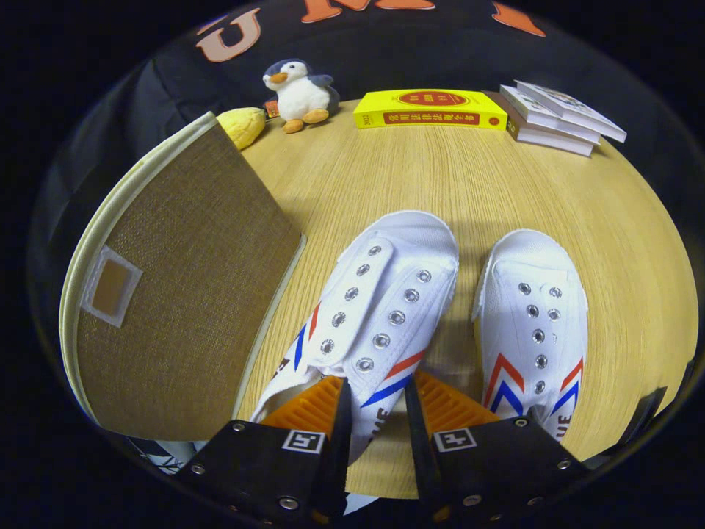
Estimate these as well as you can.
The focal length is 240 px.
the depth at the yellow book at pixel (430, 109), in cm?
30.8
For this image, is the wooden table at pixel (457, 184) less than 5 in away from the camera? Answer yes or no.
No.
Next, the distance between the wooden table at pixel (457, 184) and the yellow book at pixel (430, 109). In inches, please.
7.9
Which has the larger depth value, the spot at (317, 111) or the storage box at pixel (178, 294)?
spot at (317, 111)
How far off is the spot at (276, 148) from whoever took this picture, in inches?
16.7
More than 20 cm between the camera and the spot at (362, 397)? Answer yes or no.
No.
